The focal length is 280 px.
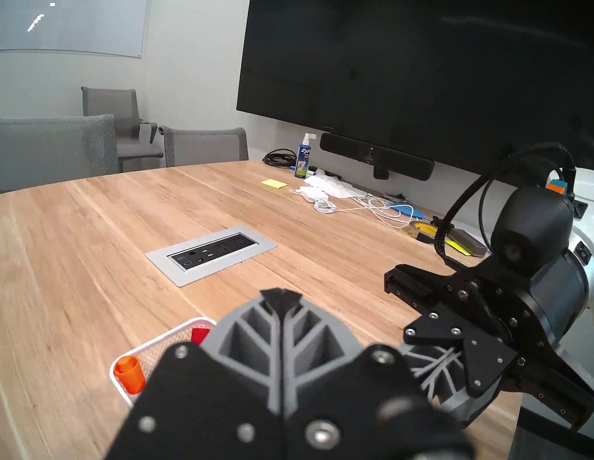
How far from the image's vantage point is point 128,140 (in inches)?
87.05

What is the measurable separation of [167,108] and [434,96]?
191.7cm

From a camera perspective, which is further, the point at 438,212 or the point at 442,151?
the point at 438,212

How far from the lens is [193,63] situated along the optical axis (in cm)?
174.6

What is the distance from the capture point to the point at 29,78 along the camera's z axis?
1530 millimetres

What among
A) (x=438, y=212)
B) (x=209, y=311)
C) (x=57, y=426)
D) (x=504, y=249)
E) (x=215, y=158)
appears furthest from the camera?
(x=215, y=158)

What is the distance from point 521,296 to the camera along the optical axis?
12.8 cm

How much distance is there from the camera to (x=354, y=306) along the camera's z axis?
0.49 metres

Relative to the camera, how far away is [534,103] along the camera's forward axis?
726mm

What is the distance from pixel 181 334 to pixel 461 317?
215 mm

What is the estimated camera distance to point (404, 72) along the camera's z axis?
93.6 centimetres

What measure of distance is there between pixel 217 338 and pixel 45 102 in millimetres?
2650

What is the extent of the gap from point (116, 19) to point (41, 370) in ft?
8.76

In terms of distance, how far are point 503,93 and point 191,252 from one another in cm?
99.1

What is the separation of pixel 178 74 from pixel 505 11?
6.448ft

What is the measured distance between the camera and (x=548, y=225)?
117 mm

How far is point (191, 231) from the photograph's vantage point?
61.4 centimetres

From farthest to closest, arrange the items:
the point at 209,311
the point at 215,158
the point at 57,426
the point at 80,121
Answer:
the point at 215,158 > the point at 80,121 > the point at 209,311 > the point at 57,426

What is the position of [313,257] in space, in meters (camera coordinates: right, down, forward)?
(0.038, 0.060, 0.616)

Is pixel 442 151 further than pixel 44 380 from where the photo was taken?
Yes

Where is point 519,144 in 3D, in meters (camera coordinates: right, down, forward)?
(0.685, -0.258, 0.783)

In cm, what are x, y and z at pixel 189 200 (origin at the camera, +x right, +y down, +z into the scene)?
(-30.0, -8.3, 76.8)

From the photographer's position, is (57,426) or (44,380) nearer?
(57,426)
